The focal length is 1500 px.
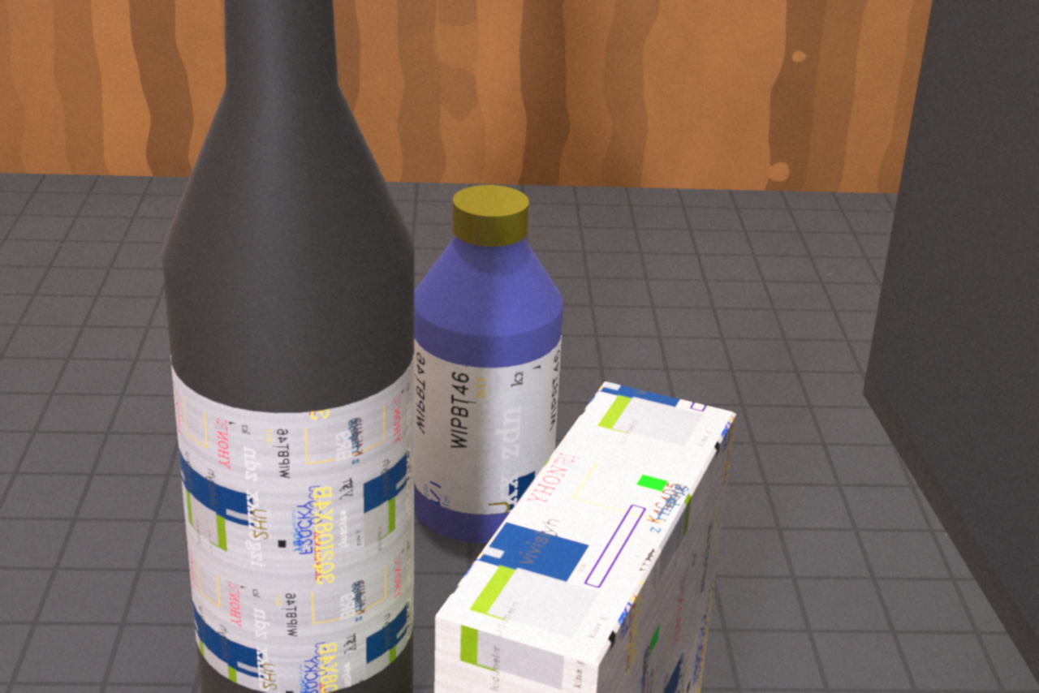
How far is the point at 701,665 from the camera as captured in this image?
1.344 feet

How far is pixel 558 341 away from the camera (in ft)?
2.005

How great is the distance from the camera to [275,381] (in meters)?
0.434

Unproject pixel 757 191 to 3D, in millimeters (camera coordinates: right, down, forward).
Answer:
(154, -100, 968)

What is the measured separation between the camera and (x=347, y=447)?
0.452m

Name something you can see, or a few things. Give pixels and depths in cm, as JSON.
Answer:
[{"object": "bottle", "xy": [484, 368], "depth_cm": 59.2}]

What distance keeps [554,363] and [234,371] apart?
202mm

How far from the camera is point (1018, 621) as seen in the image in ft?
1.300

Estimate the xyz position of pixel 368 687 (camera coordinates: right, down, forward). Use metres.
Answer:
(-0.051, 0.115, 0.505)

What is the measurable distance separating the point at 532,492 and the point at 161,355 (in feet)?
1.512

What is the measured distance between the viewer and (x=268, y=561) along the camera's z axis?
0.467 metres

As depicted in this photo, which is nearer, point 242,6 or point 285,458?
point 242,6

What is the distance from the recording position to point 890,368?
482 mm

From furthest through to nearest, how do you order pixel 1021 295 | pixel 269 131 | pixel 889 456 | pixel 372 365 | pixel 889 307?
1. pixel 889 456
2. pixel 889 307
3. pixel 372 365
4. pixel 269 131
5. pixel 1021 295

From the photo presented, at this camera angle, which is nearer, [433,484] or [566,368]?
[433,484]

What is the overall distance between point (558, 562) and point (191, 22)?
66.8cm

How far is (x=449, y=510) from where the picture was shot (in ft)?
2.066

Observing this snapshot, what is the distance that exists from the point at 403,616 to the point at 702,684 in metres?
0.127
